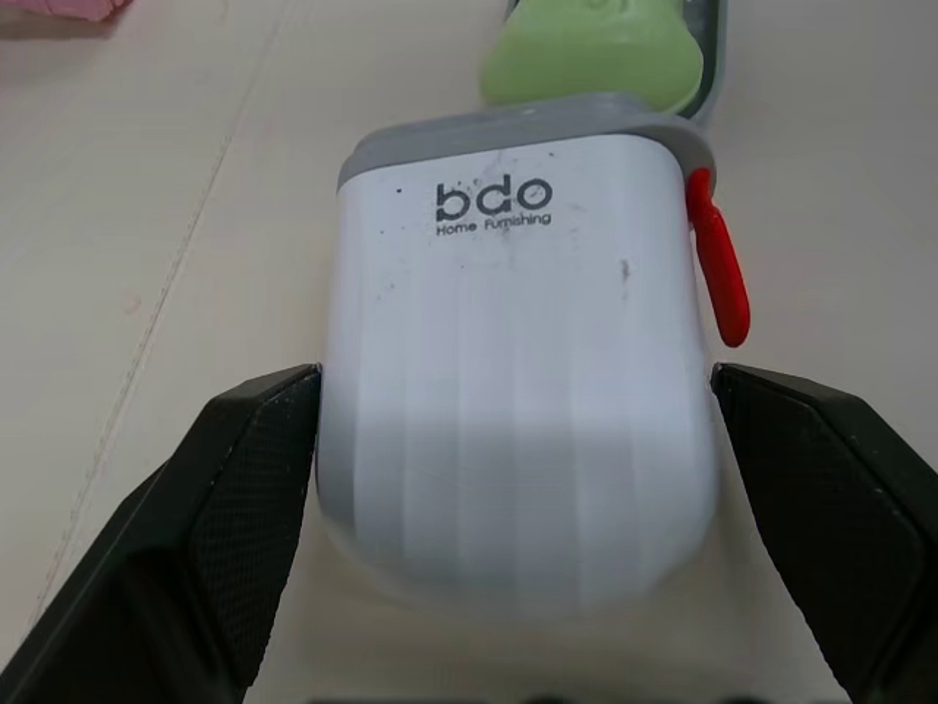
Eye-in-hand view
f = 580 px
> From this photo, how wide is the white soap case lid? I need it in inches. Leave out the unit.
2.3
